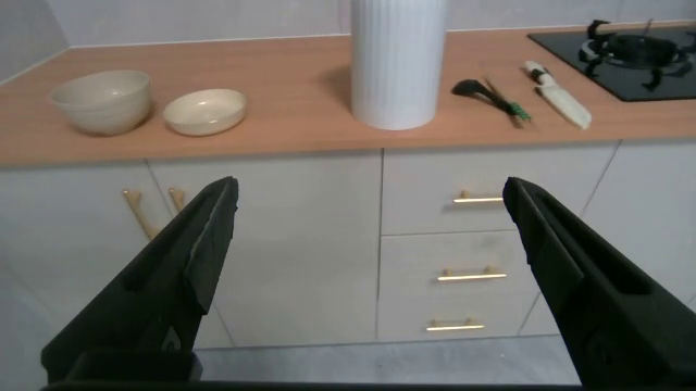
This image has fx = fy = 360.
depth diff the point at column 399, row 318 - the shallow beige dish located at column 204, row 110: 27.3 cm
the white ribbed utensil holder located at column 397, row 62 depth from viewpoint: 49.4 cm
foreground pick, the gas hob located at column 620, row 50 vs the white knife located at column 557, row 93: The white knife
the black ladle located at column 479, row 92 depth value: 63.9 cm
viewer distance to the point at column 150, row 49: 96.3 cm
nearest to cam (the point at column 413, row 360|the point at column 431, row 120): The point at column 431, row 120
viewer distance to the point at column 22, row 64: 83.8 cm
the point at column 396, row 42 distance to camera: 48.0 cm
